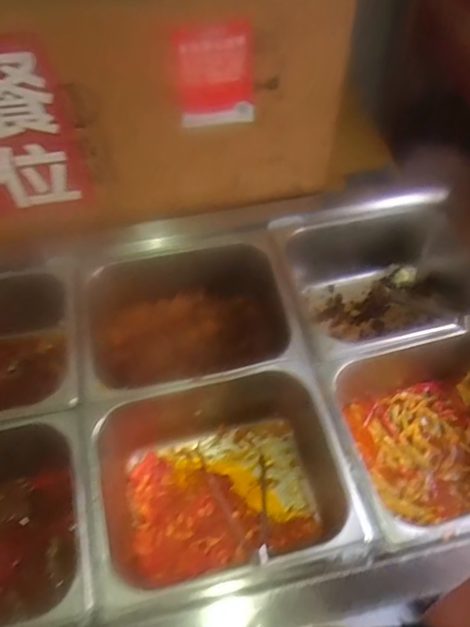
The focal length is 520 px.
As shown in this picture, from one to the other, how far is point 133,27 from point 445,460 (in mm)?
771

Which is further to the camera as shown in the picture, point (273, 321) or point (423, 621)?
point (273, 321)

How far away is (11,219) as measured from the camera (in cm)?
90.0

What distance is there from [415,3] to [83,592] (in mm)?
1346

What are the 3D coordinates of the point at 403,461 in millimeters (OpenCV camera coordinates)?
(267, 235, 809)

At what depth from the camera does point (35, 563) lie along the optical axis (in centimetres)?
74.1

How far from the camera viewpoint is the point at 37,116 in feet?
2.472

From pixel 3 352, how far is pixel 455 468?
788mm

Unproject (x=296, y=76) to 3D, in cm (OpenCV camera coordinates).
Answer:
(8.7, -33.5, 74.3)

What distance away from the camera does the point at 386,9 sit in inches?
51.48

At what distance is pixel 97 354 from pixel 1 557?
1.139 ft

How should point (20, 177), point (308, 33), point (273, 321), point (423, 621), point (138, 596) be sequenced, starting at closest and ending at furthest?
point (423, 621) → point (138, 596) → point (308, 33) → point (20, 177) → point (273, 321)

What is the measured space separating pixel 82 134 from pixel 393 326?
25.64 inches

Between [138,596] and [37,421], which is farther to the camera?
[37,421]

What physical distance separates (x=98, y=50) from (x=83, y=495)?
58.0 cm

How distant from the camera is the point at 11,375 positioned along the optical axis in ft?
3.027

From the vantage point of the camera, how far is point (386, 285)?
3.535 feet

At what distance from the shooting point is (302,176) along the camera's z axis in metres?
0.999

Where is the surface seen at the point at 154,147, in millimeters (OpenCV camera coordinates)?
(-128, -265, 841)

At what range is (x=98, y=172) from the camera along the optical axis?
85.9 centimetres

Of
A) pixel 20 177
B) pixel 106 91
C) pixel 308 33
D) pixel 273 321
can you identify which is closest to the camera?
pixel 308 33

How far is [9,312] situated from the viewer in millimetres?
986

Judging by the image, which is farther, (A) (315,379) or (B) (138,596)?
(A) (315,379)
